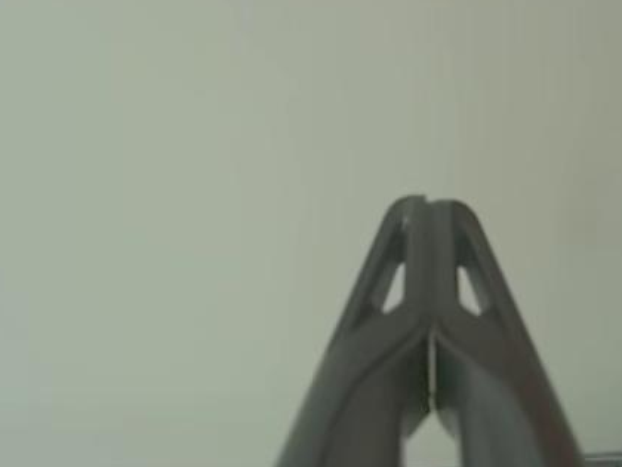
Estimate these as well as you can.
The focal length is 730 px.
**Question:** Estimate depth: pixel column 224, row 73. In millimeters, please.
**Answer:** The camera is 645 millimeters from pixel column 224, row 73.

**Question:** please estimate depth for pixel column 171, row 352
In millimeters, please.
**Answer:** Depth: 819 millimeters.

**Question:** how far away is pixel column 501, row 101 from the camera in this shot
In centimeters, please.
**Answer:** Depth: 65.7 centimeters.

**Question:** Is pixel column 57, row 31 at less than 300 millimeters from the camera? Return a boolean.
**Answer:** false

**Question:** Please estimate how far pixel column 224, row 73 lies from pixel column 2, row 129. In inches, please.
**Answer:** It's about 8.0 inches.

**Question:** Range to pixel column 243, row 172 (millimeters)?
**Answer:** I'd say 699 millimeters.

